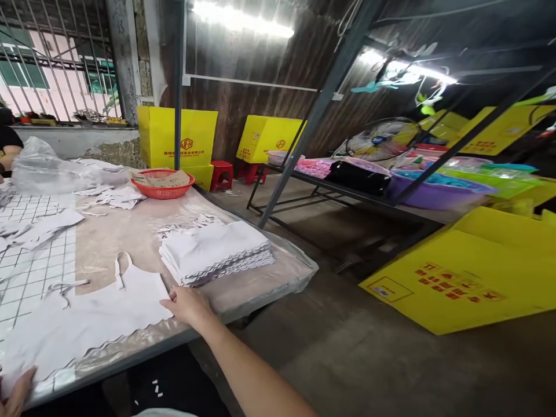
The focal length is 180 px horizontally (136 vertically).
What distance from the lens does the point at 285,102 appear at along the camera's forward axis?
2.707 m

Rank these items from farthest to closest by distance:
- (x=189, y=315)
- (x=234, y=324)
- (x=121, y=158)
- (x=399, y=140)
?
1. (x=399, y=140)
2. (x=121, y=158)
3. (x=234, y=324)
4. (x=189, y=315)

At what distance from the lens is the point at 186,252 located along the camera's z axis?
17.15 inches

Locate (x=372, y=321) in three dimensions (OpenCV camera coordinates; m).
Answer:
(0.477, 0.847, 1.366)

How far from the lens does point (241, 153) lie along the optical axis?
2536mm

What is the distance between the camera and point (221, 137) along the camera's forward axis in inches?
89.69

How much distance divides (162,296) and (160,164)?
64.03 inches

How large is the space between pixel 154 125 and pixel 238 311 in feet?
5.897

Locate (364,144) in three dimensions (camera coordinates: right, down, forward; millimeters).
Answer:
(789, -862, 2452)

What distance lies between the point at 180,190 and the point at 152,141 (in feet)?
3.638

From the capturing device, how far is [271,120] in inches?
92.79

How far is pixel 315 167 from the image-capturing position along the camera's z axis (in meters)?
1.891

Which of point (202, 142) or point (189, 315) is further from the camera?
point (202, 142)

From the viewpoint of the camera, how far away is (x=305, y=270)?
2.042 feet

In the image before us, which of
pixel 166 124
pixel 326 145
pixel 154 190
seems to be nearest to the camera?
pixel 154 190

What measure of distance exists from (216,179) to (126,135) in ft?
3.973

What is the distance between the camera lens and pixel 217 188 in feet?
7.610

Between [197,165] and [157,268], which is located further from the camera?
[197,165]

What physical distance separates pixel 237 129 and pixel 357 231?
6.652 ft

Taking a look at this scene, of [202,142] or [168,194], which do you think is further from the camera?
[202,142]

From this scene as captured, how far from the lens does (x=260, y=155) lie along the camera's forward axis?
249.3cm

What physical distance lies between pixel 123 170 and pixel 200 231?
769mm

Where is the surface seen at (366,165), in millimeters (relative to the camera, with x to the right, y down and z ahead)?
(617, -440, 1872)
